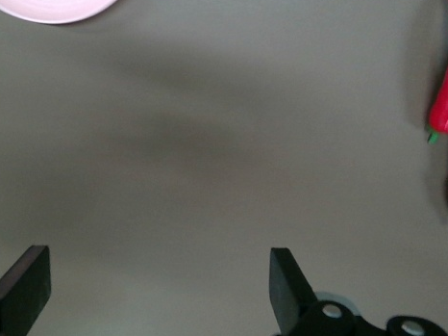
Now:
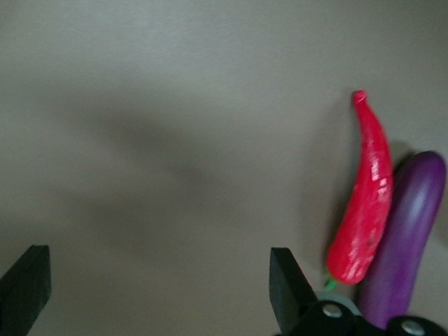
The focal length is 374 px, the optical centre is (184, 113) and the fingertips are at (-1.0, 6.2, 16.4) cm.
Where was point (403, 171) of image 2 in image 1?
out of view
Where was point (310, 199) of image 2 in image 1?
[412, 73]
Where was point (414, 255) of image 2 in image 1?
out of view
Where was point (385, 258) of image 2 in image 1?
out of view
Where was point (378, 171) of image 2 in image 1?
out of view
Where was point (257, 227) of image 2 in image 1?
[364, 102]
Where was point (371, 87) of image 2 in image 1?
out of view
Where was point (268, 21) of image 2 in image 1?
out of view
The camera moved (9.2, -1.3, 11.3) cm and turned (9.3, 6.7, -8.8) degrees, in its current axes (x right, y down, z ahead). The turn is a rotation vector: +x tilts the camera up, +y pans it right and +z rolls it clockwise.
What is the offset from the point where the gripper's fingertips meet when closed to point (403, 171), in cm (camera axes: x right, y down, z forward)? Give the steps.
Same point in image 1: out of view, so can't triangulate
Depth by eye ~ 30.6 cm
Right of the camera ~ 18.1 cm
Down from the camera ~ 4.9 cm
Offset = (right, down, depth) - fingertips = (18.1, 4.9, 30.6) - (-1.0, 6.2, 16.4) = (19.1, -1.3, 14.2) cm
Would closing now pinch that exact spot? no
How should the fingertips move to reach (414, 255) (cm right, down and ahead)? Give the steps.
Same point in image 1: out of view, so can't triangulate
Depth by eye ~ 29.6 cm
Right of the camera ~ 18.5 cm
Down from the camera ~ 11.4 cm
Offset = (right, down, depth) - fingertips = (18.5, 11.4, 29.6) - (-1.0, 6.2, 16.4) = (19.5, 5.2, 13.2) cm
Would closing now pinch that exact spot? no
